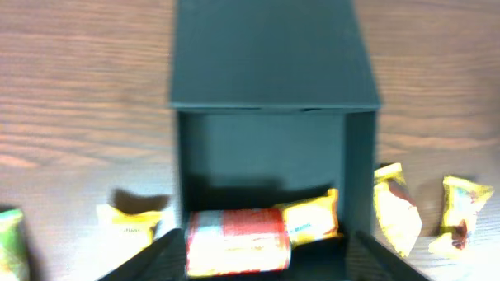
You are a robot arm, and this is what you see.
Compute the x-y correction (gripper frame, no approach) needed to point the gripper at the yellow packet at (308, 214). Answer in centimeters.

5.0 right / 13.4 down

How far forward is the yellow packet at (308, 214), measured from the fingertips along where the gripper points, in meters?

0.176

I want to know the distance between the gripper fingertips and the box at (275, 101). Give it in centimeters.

16.5

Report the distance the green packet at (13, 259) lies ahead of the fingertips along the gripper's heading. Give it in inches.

4.9

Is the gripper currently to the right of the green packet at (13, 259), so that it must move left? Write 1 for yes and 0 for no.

1

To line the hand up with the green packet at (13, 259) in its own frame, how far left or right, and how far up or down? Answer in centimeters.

26.0 left / 15.1 down

